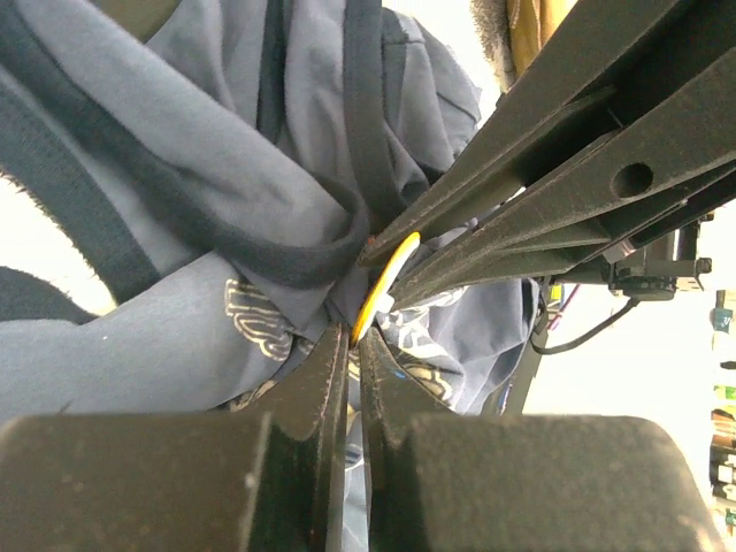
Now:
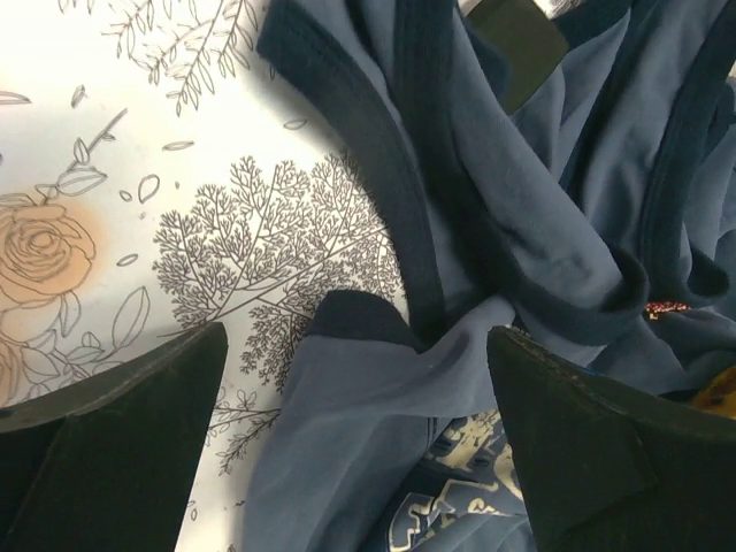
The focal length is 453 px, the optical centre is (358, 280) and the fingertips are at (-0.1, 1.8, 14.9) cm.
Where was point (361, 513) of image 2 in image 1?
out of view
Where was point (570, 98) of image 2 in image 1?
[232, 21]
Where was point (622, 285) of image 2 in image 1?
[342, 217]
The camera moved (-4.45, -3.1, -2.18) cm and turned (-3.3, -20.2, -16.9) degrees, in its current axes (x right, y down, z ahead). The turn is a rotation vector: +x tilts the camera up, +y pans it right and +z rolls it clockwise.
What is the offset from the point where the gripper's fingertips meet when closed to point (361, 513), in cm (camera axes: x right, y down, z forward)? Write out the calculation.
Same point in image 1: out of view, so can't triangulate
Estimated depth ≈ 18.8 cm
Right of the camera = (x − centre x) × depth ÷ focal length = (361 − 358) × 18.8 ÷ 453 = 0.1 cm
Down from the camera = (y − centre y) × depth ÷ focal length = (513 − 280) × 18.8 ÷ 453 = 9.7 cm
From the fingertips = (right, down, depth) − fingertips = (0.1, 9.7, 18.8) − (-0.1, 1.8, 14.9) = (0.2, 7.9, 3.9) cm
Would closing now pinch that exact spot? no
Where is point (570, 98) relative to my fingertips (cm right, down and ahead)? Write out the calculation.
Same point in image 1: (232, 21)
Lens distortion: small
With the camera's turn undone = (232, 21) rotated by (3.3, 20.2, 16.9) degrees = (478, -16)
Parallax in y = -16 − 98 = -114 px
Pixels from centre = -16 − 280 = -296 px
Depth = (focal length × move down − pixels from centre × move ahead) ÷ parallax = (453 × (-3.1) − (-296) × (-2.18)) ÷ (-114) = (-1404.3 − 645.28) ÷ (-114) = -2049.58 ÷ (-114) = 18.0 cm
Right of the camera ≈ 8.5 cm
Down from the camera ≈ -7.3 cm
From the fingertips = (right, down, depth) − fingertips = (8.5, -7.3, 18.0) − (-0.1, 1.8, 14.9) = (8.6, -9.1, 3.1) cm
Would closing now pinch that exact spot? no
